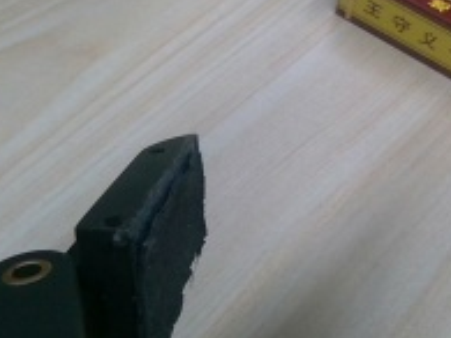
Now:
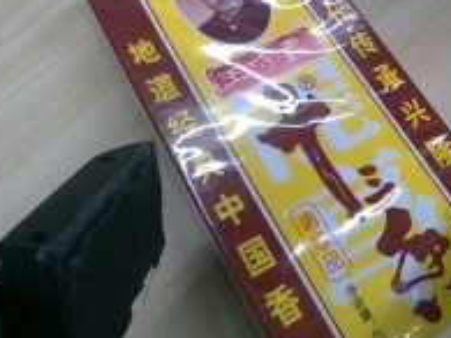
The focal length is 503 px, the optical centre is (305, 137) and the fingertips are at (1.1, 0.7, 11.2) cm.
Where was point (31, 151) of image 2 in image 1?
[253, 92]
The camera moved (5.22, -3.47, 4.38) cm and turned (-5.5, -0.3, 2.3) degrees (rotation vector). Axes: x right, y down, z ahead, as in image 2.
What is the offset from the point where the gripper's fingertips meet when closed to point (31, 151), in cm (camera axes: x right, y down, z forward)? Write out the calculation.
Same point in image 1: (253, 92)
Lens distortion: small
With the camera's turn undone = (253, 92) rotated by (5.5, 0.3, -2.3) degrees = (252, 45)
Parallax in x = 252 - 31 = 221 px
Pixels from centre = 252 - 305 = -53 px
Depth = (focal length * move right - pixels from centre * move ahead) / parallax = (503 * 5.22 - (-53) * 4.38) / 221 = (2625.66 - (-232.14)) / 221 = 2857.8 / 221 = 12.9 cm
Right of the camera = (x - centre x) * depth / focal length = (31 - 305) * 12.9 / 503 = -7.0 cm
Down from the camera = (y - centre y) * depth / focal length = (151 - 137) * 12.9 / 503 = 0.4 cm
From the fingertips = (right, down, depth) - fingertips = (-7.0, 0.4, 12.9) - (1.1, 0.7, 11.2) = (-8.1, -0.3, 1.7) cm
Between the fingers? no
